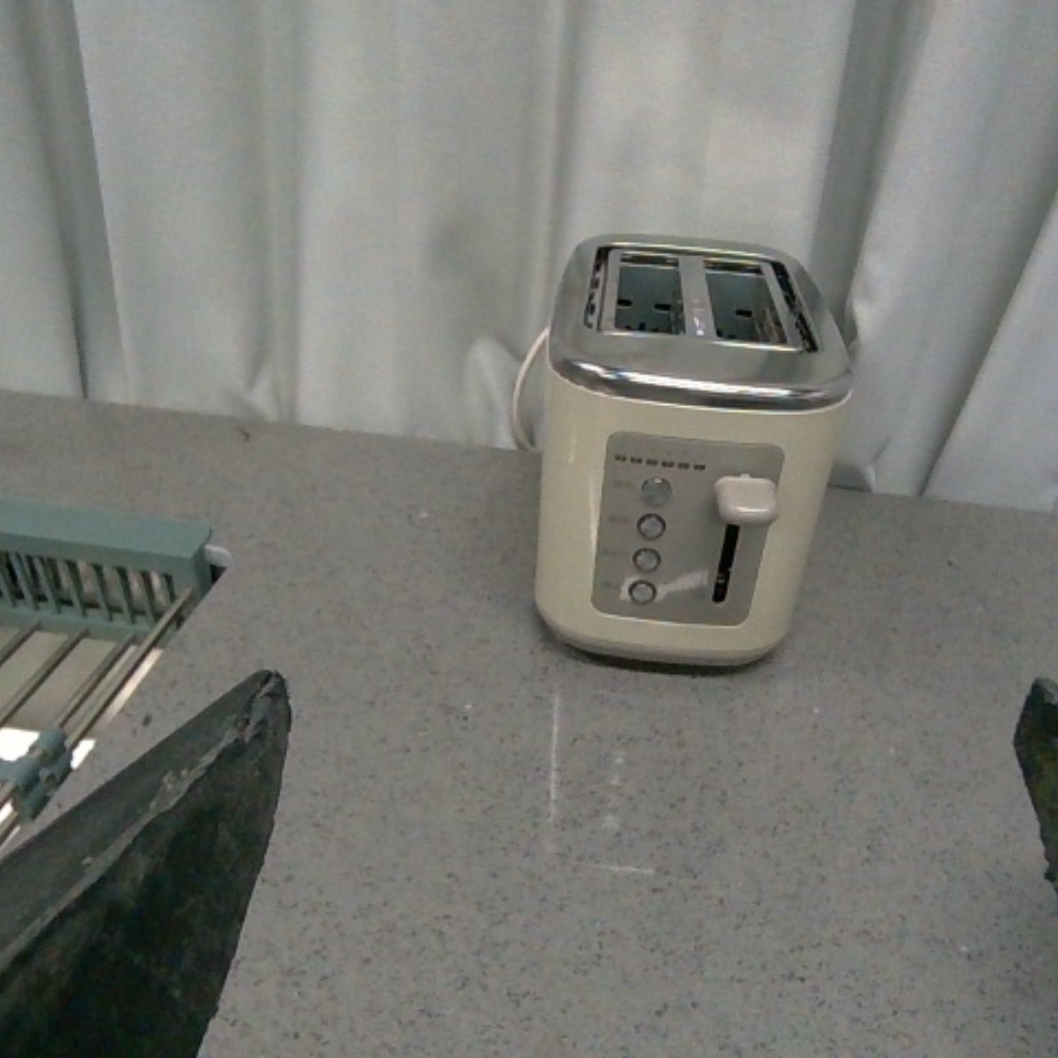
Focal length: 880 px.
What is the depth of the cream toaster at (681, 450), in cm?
42.6
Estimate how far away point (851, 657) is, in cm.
52.0
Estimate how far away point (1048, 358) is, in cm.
59.9
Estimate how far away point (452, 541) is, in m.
0.59
